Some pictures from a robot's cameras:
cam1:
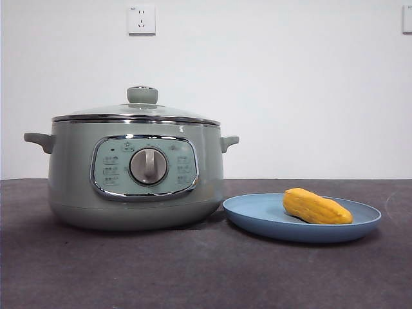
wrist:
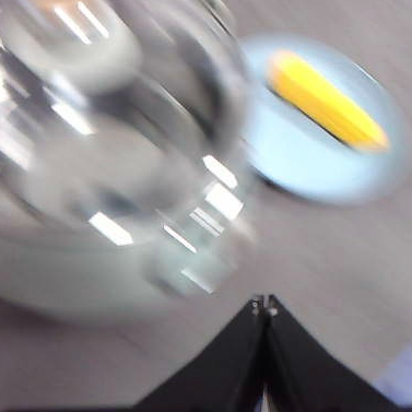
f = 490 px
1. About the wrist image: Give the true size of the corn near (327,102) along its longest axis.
About 15.2 cm.
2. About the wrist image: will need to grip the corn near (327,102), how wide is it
Something like 4.3 cm.
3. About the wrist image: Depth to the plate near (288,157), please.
Looks like 50.6 cm.
